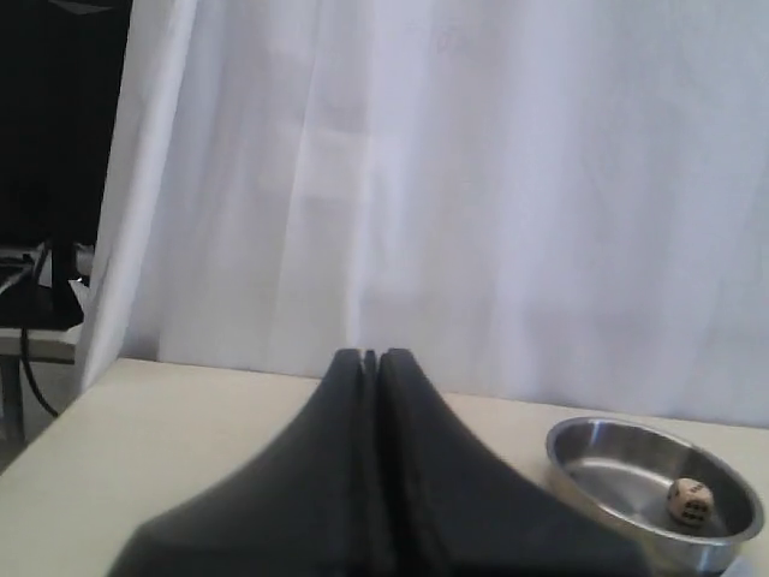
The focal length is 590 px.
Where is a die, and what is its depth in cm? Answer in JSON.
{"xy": [690, 499], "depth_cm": 52.3}
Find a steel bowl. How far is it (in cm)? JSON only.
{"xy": [615, 469], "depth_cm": 59.6}
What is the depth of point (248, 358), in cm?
70.0
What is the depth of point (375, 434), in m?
0.106
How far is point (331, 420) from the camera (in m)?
0.086
